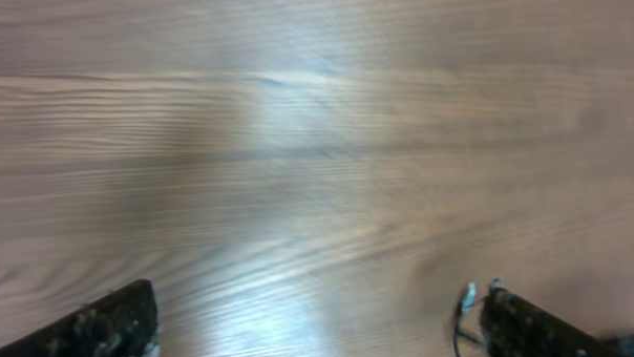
What distance separates the spot at <184, 127> from the camera in metres? Return JSON.
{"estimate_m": 0.301}

I want to know how far the spot at <227, 225> is from the camera. Answer in metres. Return JSON.
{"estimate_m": 0.328}

If I'm looking through this camera, how far away is the spot at <101, 266> in metres? Return JSON.
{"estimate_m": 0.310}

Looking at this photo, what's the depth of the spot at <58, 246> in metres? Return JSON.
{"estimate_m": 0.298}

the depth at the spot at <99, 121> in metres? Return JSON.
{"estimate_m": 0.286}

